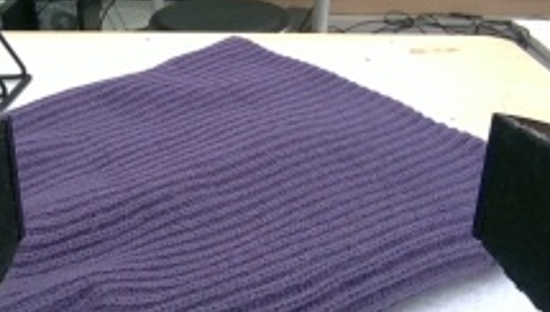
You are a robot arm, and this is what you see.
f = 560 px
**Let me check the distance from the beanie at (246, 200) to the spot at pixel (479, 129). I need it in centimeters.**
18.0 centimeters

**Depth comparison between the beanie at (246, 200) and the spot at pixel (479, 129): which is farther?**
The spot at pixel (479, 129)

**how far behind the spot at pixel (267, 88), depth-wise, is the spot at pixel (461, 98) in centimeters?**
7.3 centimeters

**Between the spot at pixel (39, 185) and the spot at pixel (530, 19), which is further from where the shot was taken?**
The spot at pixel (530, 19)

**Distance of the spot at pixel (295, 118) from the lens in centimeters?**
28.0 centimeters

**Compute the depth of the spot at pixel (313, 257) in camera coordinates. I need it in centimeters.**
19.5 centimeters

